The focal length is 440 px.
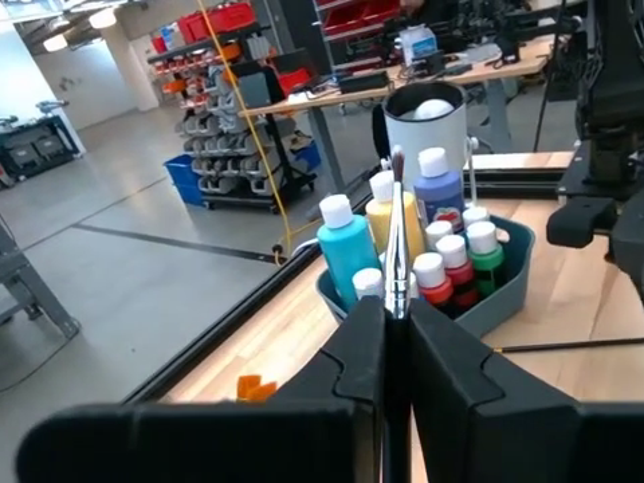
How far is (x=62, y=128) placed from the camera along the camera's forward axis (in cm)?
526.3

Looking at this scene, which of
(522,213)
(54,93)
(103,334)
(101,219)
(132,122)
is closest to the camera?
(522,213)

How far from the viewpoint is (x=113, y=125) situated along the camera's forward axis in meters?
5.704

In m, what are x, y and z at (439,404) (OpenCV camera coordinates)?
(0.020, 0.027, 0.071)

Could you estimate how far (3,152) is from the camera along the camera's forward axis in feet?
16.409

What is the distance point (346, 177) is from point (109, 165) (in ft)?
11.586

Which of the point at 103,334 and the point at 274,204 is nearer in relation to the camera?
the point at 103,334

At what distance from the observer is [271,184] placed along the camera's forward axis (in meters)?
2.975

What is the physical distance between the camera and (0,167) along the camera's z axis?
16.302 feet

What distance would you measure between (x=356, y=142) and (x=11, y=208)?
402.1cm

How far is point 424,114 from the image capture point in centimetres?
53.9

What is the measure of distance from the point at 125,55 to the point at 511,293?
5865 millimetres

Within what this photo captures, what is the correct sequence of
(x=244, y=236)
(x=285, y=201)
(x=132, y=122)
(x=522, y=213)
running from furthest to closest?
1. (x=132, y=122)
2. (x=285, y=201)
3. (x=244, y=236)
4. (x=522, y=213)

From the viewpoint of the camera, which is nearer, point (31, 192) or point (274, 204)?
point (274, 204)

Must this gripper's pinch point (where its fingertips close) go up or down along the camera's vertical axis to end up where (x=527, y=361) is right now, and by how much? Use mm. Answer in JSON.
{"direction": "down", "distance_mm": 89}

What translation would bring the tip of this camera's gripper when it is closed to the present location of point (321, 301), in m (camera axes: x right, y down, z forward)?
(-0.018, 0.057, 0.456)

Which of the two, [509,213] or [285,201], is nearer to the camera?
[509,213]

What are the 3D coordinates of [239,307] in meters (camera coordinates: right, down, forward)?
(-0.107, 0.088, 0.581)

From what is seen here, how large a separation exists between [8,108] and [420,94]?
18.984ft

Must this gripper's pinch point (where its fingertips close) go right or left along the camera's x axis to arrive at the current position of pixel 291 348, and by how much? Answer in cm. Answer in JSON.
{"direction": "left", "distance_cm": 5.2}

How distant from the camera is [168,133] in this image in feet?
18.064

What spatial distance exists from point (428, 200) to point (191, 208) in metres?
3.726

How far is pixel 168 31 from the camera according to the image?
3126 millimetres

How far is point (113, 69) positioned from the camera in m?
5.398

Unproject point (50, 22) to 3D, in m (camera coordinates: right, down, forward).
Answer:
(-2.972, -2.410, 4.988)

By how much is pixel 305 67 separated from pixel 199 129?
3.313 ft

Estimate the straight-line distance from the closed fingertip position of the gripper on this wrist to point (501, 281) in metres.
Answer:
0.349
